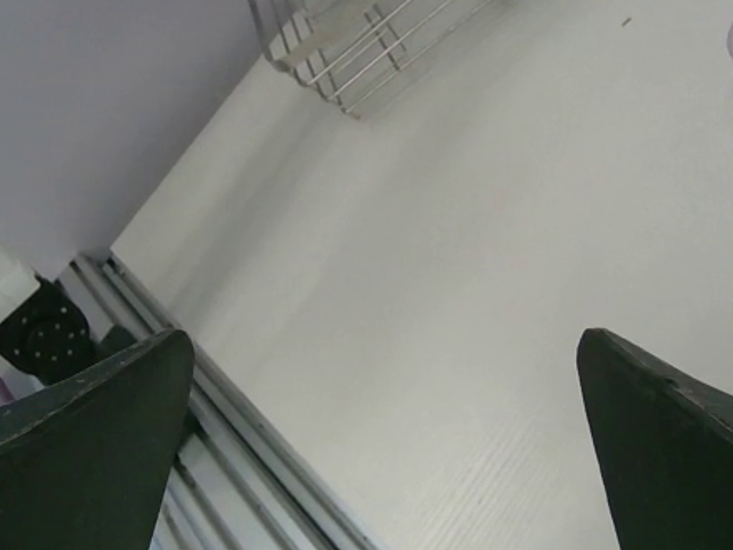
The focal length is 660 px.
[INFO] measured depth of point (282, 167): 66.2 centimetres.
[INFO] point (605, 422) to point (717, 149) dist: 31.9 centimetres.
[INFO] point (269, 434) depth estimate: 49.3 centimetres.
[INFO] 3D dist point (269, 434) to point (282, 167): 28.3 centimetres.
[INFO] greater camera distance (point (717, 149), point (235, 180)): Point (235, 180).
